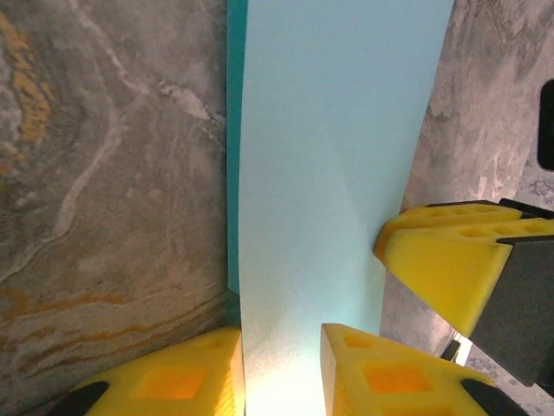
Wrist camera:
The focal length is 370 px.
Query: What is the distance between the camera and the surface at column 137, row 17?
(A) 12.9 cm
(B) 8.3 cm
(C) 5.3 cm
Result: (C)
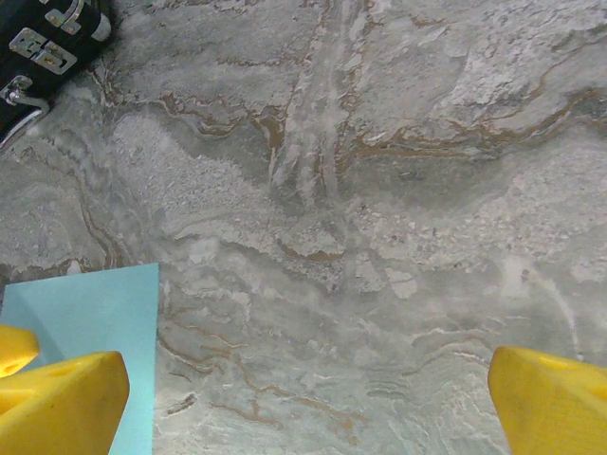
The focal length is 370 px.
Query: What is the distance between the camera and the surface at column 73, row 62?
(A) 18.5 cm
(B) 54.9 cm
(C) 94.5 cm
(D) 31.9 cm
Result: (D)
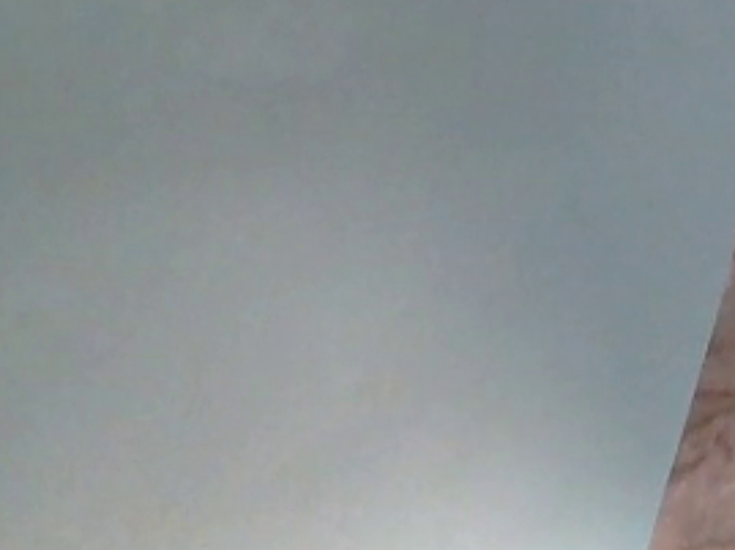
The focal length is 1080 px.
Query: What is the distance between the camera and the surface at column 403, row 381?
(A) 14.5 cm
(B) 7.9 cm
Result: (A)
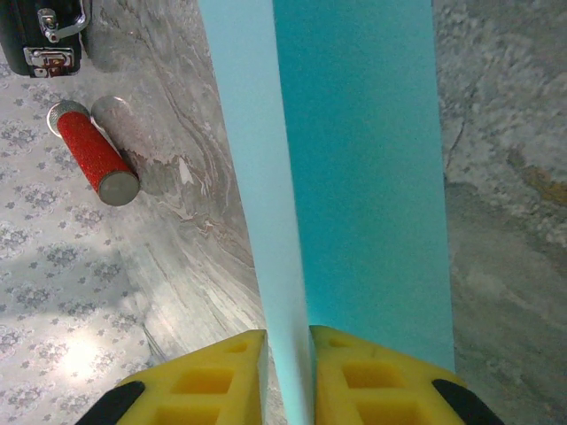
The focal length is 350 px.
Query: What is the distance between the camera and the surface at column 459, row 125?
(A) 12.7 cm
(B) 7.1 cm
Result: (B)
